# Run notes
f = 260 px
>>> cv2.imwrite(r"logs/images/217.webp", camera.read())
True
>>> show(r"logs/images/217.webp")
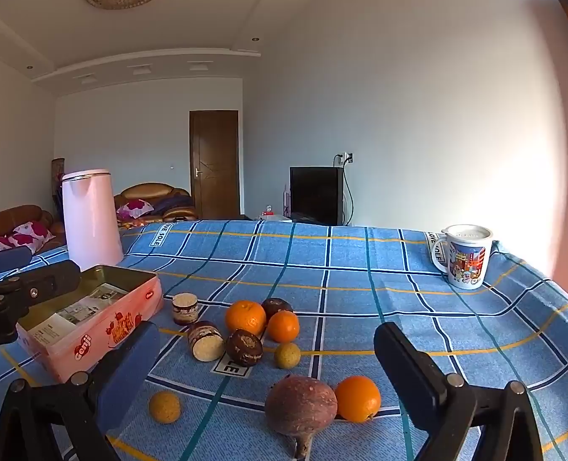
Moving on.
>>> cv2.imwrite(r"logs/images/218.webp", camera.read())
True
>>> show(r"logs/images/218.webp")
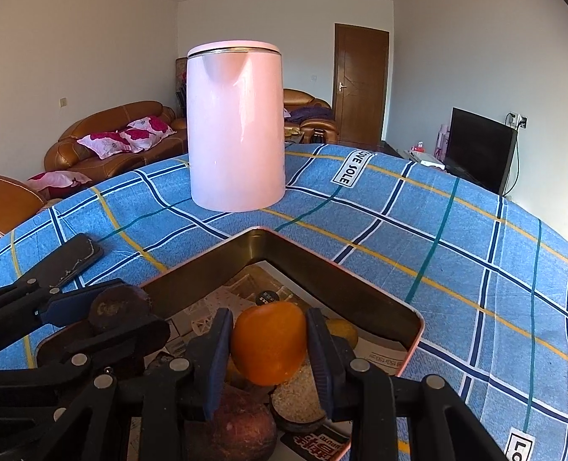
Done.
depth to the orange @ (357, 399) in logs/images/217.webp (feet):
0.5
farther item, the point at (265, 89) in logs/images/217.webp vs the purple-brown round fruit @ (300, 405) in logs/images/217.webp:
point at (265, 89) in logs/images/217.webp
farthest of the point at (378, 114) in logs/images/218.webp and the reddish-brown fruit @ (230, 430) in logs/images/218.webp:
point at (378, 114) in logs/images/218.webp
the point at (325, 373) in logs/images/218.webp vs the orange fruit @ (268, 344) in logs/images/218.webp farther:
orange fruit @ (268, 344) in logs/images/218.webp
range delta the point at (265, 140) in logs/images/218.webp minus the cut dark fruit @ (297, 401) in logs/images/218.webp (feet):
0.7
